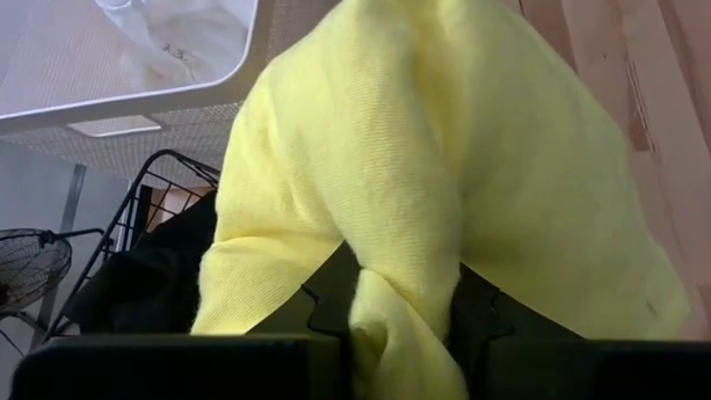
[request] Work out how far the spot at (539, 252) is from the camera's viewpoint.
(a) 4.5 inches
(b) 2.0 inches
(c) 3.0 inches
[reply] (a) 4.5 inches
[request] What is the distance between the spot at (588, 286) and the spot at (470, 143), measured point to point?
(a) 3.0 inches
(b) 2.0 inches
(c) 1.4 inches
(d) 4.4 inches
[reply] (a) 3.0 inches
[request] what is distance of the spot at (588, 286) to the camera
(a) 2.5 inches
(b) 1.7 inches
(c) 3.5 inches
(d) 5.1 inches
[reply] (d) 5.1 inches
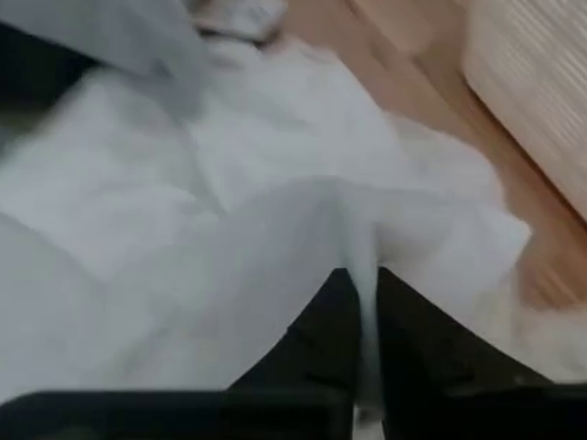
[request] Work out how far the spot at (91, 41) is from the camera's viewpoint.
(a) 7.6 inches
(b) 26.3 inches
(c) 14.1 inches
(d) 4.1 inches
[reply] (a) 7.6 inches
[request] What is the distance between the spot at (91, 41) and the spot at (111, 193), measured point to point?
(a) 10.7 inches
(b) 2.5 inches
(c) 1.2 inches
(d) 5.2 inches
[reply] (b) 2.5 inches
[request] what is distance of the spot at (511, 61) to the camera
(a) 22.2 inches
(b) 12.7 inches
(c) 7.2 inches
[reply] (c) 7.2 inches
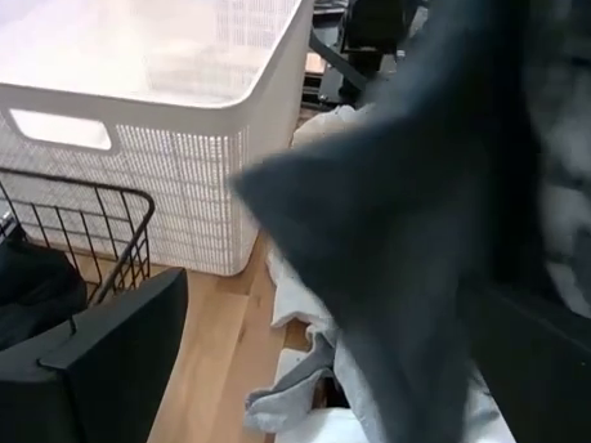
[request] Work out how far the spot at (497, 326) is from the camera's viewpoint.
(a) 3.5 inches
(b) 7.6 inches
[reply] (a) 3.5 inches
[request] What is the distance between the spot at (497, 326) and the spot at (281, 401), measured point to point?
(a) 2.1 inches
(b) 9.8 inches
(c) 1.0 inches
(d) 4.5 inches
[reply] (b) 9.8 inches
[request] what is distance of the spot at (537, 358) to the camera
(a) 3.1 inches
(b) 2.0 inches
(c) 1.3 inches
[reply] (a) 3.1 inches
